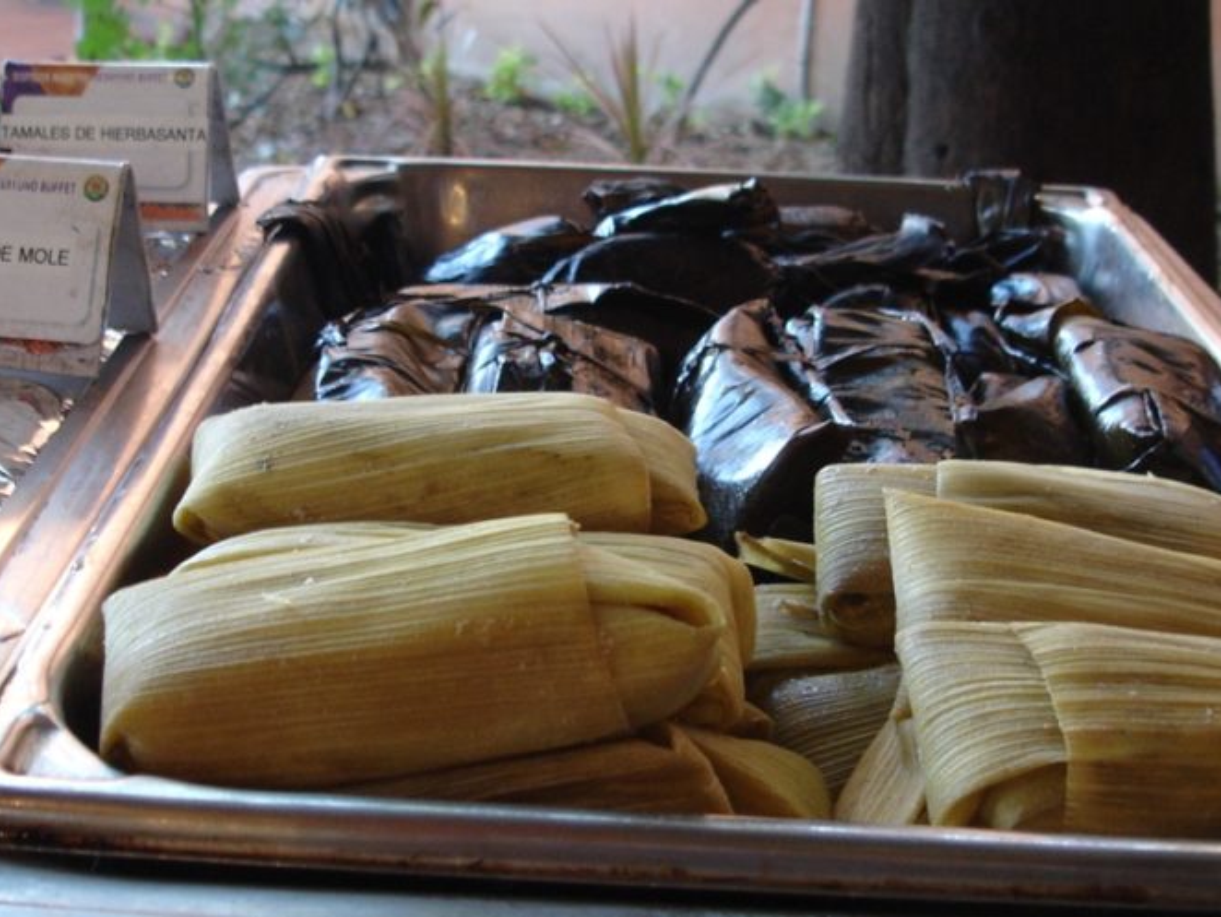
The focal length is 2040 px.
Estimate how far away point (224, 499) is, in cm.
54.7
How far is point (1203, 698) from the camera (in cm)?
47.5
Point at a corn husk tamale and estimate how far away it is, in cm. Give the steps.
Location: (395, 657)
Edge pixels: (106, 685), (718, 628)
Span in the image = sqrt((718 - 106)**2 + (685 - 628)**2) = 615 px
Real span ~ 14.1 cm
Depth = focal length * real span / span in the image = 2040 * 14.1 / 615 = 46.8 cm
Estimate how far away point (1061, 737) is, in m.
0.469
